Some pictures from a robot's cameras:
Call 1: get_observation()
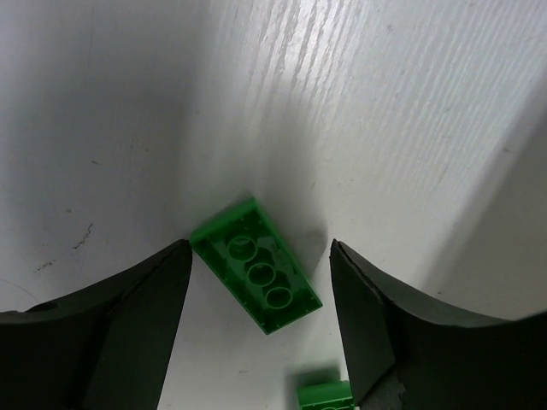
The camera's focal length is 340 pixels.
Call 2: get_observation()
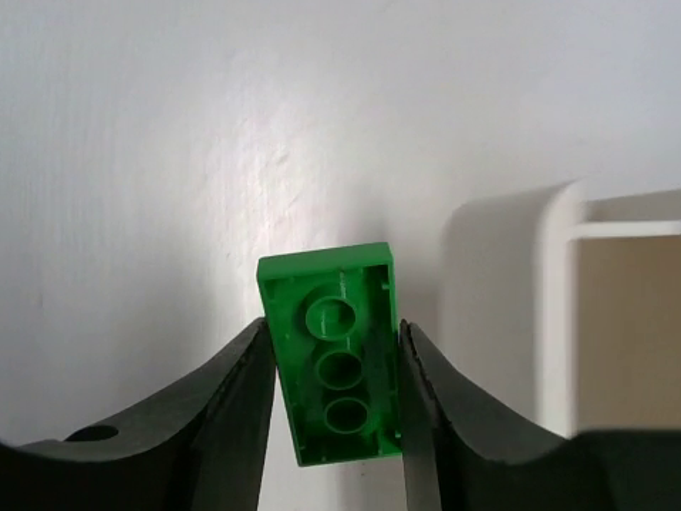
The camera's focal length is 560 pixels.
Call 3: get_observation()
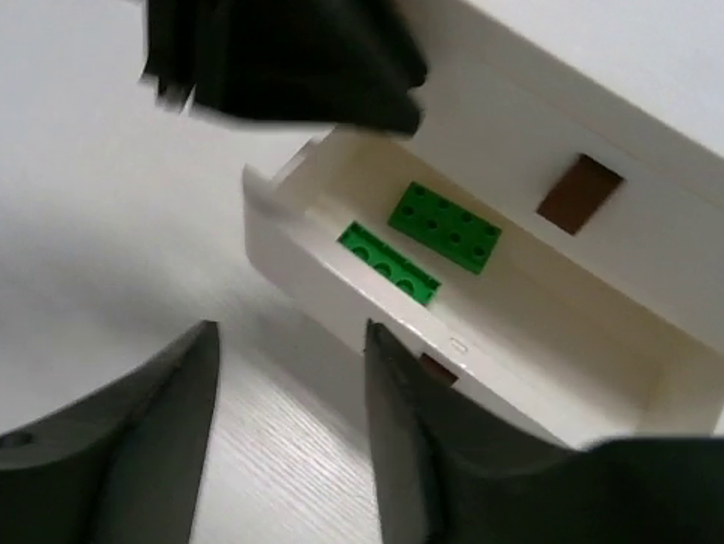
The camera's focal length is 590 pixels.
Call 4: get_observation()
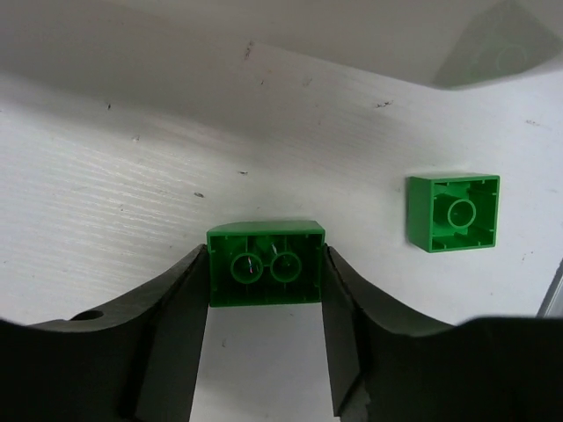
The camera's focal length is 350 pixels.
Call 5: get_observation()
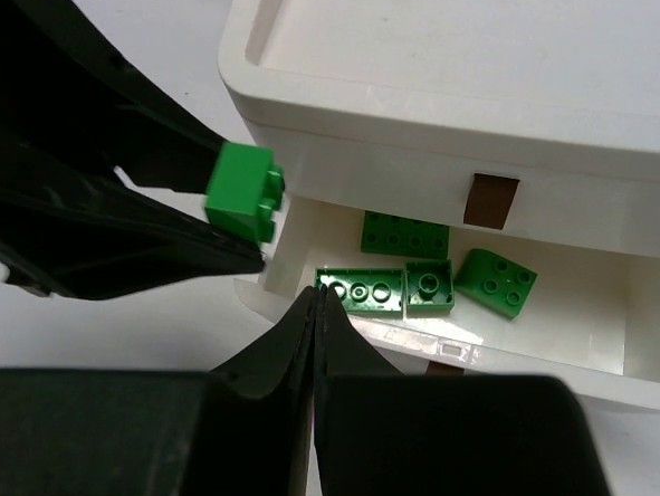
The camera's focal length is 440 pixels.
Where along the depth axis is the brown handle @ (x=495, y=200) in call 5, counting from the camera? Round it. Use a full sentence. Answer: The z-distance from the camera to the brown handle @ (x=495, y=200) in call 5 is 21 centimeters.
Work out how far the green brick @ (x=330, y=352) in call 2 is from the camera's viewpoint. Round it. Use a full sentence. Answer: From where the picture was taken, the green brick @ (x=330, y=352) in call 2 is about 13 centimeters away.
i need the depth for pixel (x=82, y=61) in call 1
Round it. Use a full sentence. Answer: Along the camera's viewing axis, pixel (x=82, y=61) in call 1 is 11 centimeters out.
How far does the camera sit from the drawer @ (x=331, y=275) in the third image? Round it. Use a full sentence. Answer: The drawer @ (x=331, y=275) in the third image sits 28 centimeters from the camera.
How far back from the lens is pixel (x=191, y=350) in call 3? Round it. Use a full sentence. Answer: The distance between the lens and pixel (x=191, y=350) in call 3 is 12 centimeters.
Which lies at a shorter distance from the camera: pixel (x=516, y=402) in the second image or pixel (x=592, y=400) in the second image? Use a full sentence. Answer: Checking pixel (x=516, y=402) in the second image against pixel (x=592, y=400) in the second image, the one with less depth is pixel (x=516, y=402) in the second image.
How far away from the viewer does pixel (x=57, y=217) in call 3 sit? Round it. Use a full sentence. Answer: The range from the camera to pixel (x=57, y=217) in call 3 is 41 centimeters.
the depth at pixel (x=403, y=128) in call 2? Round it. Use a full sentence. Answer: As far as I can tell, pixel (x=403, y=128) in call 2 is 34 centimeters from the camera.
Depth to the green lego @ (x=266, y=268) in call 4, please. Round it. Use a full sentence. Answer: The distance from the camera to the green lego @ (x=266, y=268) in call 4 comes out to 14 centimeters.
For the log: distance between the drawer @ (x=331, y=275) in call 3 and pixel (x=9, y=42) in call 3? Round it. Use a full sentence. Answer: From the drawer @ (x=331, y=275) in call 3 to pixel (x=9, y=42) in call 3 it is 38 centimeters.
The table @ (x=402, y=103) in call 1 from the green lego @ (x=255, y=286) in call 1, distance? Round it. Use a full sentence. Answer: The direct distance between the table @ (x=402, y=103) in call 1 and the green lego @ (x=255, y=286) in call 1 works out to 10 centimeters.
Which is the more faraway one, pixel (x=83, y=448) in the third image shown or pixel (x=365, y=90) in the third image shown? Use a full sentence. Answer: Of pixel (x=83, y=448) in the third image shown and pixel (x=365, y=90) in the third image shown, the one with the larger depth is pixel (x=365, y=90) in the third image shown.
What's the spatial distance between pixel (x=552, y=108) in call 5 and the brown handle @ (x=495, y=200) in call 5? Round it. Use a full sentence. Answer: A string stretched from pixel (x=552, y=108) in call 5 to the brown handle @ (x=495, y=200) in call 5 would measure 5 centimeters.
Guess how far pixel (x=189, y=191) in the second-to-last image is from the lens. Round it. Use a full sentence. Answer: The depth of pixel (x=189, y=191) in the second-to-last image is 15 centimeters.
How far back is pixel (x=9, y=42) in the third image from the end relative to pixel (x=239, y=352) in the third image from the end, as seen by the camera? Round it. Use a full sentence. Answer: Compared with pixel (x=239, y=352) in the third image from the end, pixel (x=9, y=42) in the third image from the end is farther from the lens by 6 centimeters.
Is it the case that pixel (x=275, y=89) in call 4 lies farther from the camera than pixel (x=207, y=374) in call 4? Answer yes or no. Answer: no
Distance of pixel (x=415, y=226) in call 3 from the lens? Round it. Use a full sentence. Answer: Relative to the camera, pixel (x=415, y=226) in call 3 sits at a depth of 36 centimeters.
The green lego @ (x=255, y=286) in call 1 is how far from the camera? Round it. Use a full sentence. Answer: The camera sees the green lego @ (x=255, y=286) in call 1 at a depth of 15 centimeters.
